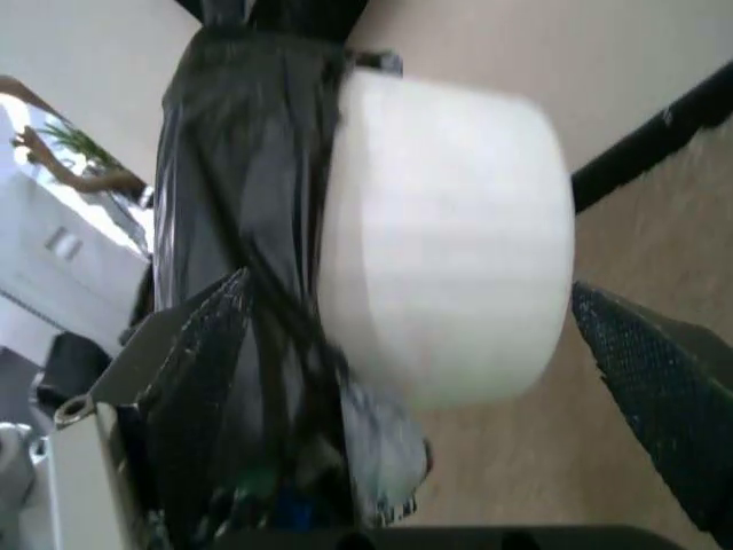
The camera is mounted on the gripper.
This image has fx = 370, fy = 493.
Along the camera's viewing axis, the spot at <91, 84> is 70.8 centimeters out.
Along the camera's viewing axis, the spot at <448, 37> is 49.3 centimeters out.
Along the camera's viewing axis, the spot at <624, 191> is 54.0 centimeters out.
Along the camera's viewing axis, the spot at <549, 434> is 48.5 centimeters out.
